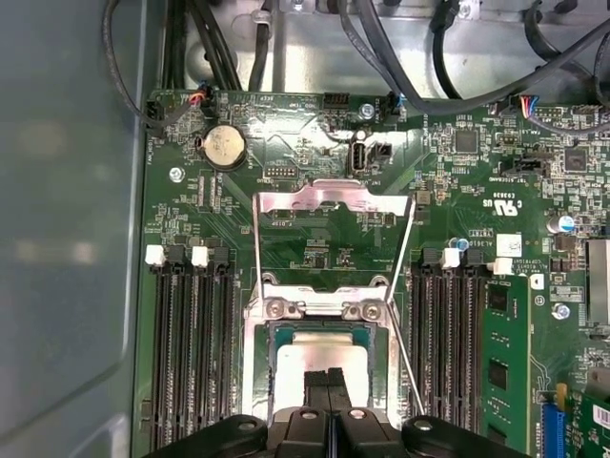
The surface at (143, 263) — depth?
A: 18.4 cm
B: 60.0 cm
C: 33.2 cm
Answer: A
Tell me how far it is between the surface at (290, 93) and the cpu cover at (335, 197).
A: 42.3 cm
B: 13.8 cm
C: 24.2 cm
D: 7.9 cm
Answer: D
Which one is more distant from the lens: the surface at (35, 93) or the surface at (494, 111)?
A: the surface at (35, 93)
B: the surface at (494, 111)
Answer: B
What's the camera's distance to the cpu cover at (335, 197)?
A: 25.2 cm
B: 14.2 cm
Answer: B
What's the depth of the surface at (557, 73) in this frame?
A: 20.9 cm
B: 12.1 cm
C: 36.0 cm
Answer: A
distance camera the surface at (347, 383)
A: 17.3 cm
B: 24.8 cm
C: 12.1 cm
Answer: A
